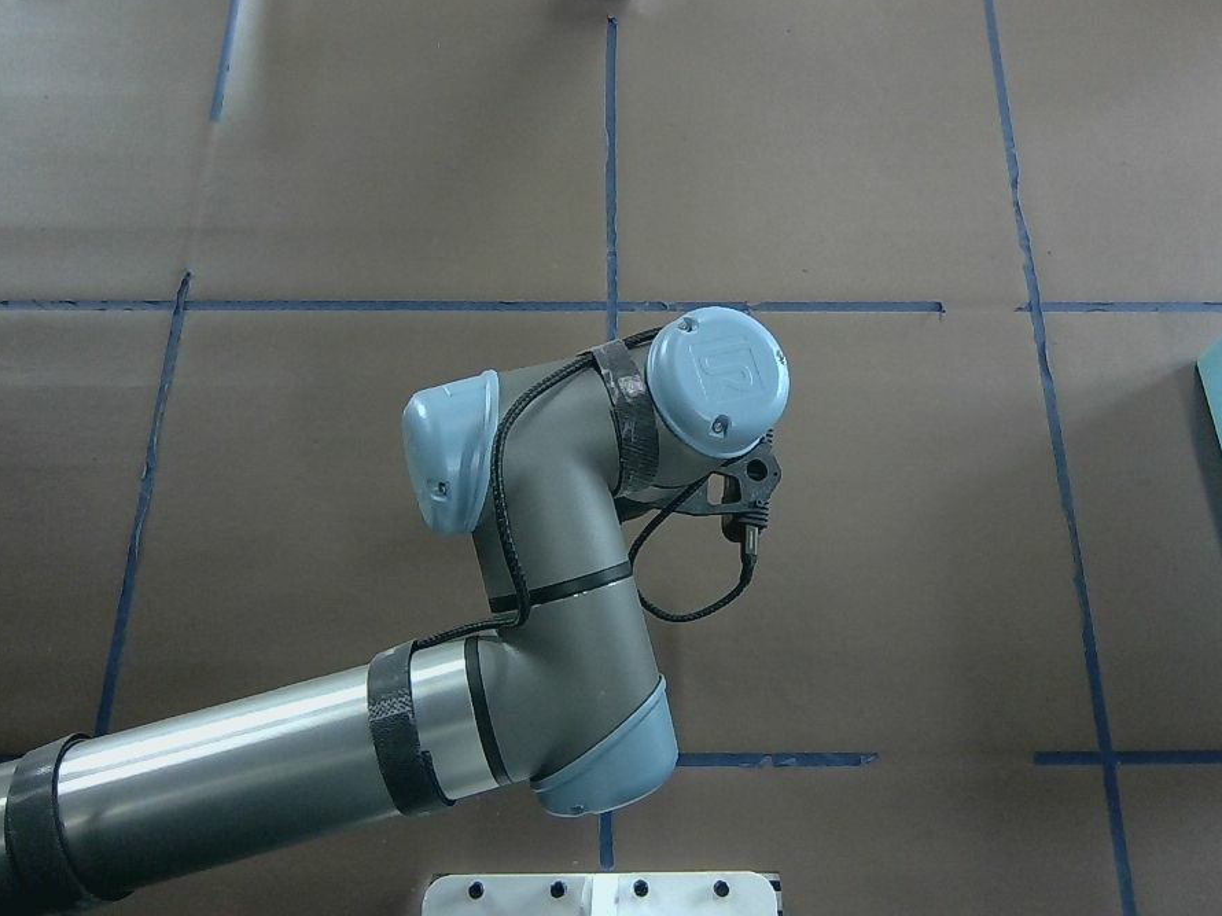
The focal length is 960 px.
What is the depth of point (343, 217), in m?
0.93
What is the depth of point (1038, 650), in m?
0.79
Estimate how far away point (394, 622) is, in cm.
79.4
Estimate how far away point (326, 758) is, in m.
0.45
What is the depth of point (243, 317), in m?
0.89
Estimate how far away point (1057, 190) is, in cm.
94.2
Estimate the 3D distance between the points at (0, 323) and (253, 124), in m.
0.30
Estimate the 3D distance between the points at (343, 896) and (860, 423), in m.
0.57
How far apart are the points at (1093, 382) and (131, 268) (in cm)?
89.9
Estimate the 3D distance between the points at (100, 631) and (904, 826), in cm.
66.3
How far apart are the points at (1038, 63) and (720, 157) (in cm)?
35.3
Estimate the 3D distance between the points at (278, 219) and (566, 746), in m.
0.67
